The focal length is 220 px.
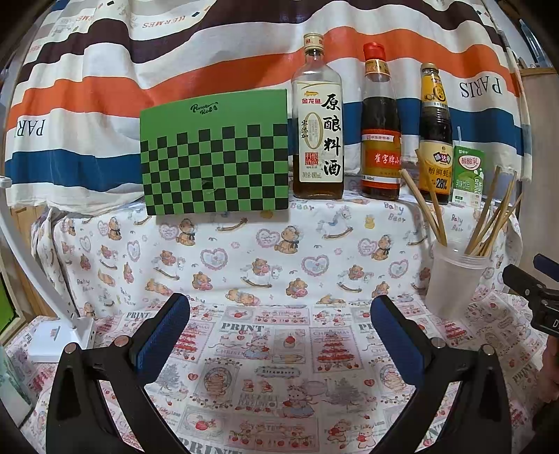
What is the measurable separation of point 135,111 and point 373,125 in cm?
35.5

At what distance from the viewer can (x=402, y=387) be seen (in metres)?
0.141

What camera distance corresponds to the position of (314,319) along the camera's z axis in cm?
26.4

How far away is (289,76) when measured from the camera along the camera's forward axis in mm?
297

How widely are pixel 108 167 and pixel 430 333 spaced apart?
1.710ft

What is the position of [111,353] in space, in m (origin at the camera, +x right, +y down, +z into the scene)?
(-0.063, 0.046, 0.053)

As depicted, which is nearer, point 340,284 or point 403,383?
point 403,383

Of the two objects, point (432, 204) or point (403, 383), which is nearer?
point (403, 383)

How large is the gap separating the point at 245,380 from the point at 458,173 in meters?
0.449

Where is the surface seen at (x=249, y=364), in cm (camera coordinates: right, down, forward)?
(-3.0, 13.7, 19.3)

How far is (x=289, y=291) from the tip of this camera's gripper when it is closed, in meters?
0.165

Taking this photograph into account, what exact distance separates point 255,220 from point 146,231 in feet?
0.503

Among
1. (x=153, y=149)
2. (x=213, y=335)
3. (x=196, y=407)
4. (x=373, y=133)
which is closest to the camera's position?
(x=196, y=407)

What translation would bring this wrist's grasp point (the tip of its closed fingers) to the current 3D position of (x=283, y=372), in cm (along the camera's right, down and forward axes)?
(0.5, 10.5, 5.2)

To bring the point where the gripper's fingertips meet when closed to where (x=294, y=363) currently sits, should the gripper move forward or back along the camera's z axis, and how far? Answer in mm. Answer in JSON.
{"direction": "forward", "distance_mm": 64}

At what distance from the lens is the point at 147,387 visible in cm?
14.2

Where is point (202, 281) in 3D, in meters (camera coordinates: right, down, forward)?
(-0.105, 0.067, 0.281)

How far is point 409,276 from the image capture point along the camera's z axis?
0.945ft

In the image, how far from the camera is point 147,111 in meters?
0.186

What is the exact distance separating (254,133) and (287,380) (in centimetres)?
24.8

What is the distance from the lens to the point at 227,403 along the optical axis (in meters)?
0.143

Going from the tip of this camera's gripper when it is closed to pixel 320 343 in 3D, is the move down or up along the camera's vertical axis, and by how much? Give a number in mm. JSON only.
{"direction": "down", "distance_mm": 93}

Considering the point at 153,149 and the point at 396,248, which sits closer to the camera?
the point at 153,149

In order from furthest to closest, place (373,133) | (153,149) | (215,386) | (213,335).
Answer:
(373,133) → (213,335) → (153,149) → (215,386)

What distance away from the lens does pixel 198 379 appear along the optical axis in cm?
16.7

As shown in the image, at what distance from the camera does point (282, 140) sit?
0.205m

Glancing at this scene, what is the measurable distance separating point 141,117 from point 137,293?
0.836ft
